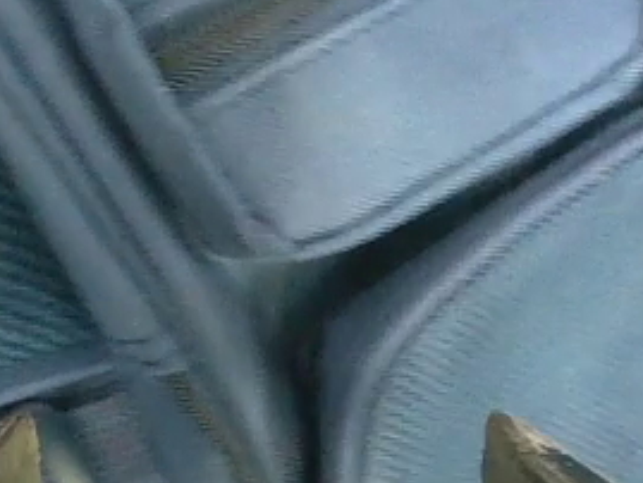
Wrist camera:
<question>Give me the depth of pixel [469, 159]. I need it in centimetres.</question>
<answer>17.3 centimeters.</answer>
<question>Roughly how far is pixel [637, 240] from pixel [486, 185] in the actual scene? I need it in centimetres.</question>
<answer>4.5 centimeters.</answer>
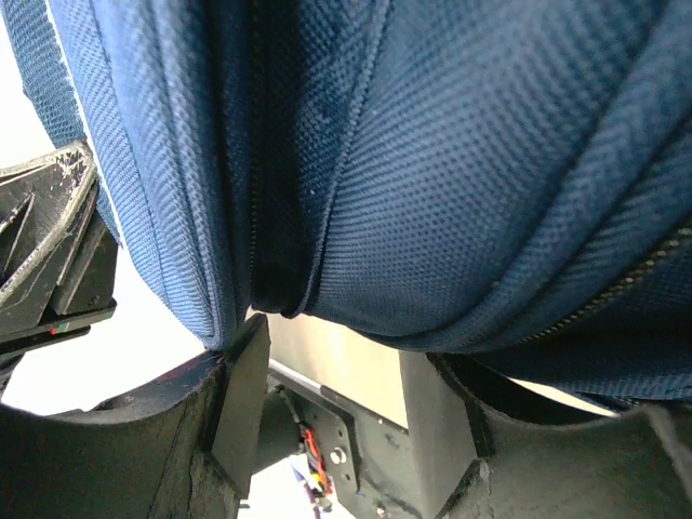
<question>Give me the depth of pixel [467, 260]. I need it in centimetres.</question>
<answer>6.2 centimeters.</answer>
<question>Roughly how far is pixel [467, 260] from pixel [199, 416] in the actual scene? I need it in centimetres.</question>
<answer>5.2 centimeters.</answer>
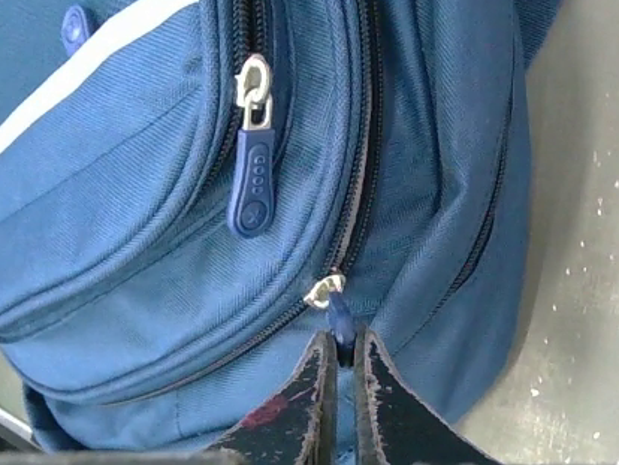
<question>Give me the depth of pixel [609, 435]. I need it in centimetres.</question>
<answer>21.2 centimeters.</answer>
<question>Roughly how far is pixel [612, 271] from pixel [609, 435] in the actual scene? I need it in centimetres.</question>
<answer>6.4 centimeters.</answer>
